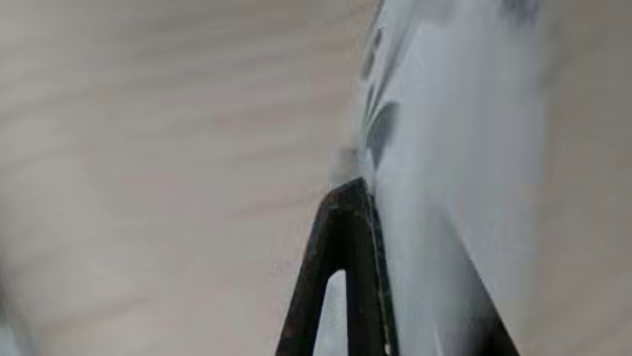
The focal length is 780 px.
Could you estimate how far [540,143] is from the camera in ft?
0.872

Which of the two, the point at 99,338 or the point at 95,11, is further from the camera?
the point at 95,11

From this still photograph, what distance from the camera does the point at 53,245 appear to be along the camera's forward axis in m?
0.236

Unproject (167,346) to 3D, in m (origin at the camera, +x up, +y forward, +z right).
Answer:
(-0.049, 0.224, -0.044)

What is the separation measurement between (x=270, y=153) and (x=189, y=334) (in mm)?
67

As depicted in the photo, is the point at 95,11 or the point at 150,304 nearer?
the point at 150,304

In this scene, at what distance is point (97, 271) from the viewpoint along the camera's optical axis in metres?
0.234

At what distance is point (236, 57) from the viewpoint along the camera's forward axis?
0.273 metres

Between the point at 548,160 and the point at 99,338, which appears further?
the point at 548,160

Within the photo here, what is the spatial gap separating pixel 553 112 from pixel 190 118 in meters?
0.127

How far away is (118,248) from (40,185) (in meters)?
0.033

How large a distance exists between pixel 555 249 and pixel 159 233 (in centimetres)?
12.7

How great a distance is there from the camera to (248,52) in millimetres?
274

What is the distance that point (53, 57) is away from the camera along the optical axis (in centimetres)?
26.5

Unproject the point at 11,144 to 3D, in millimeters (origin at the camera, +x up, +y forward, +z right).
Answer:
(11, 250, -98)

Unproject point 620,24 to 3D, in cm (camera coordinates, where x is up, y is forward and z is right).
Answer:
(5.7, 29.7, 11.4)

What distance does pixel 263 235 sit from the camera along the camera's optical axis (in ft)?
0.801

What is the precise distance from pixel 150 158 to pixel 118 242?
0.031 meters

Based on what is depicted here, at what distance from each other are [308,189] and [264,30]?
0.063 m

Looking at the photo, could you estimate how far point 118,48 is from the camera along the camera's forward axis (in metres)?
0.269

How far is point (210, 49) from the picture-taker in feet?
0.896
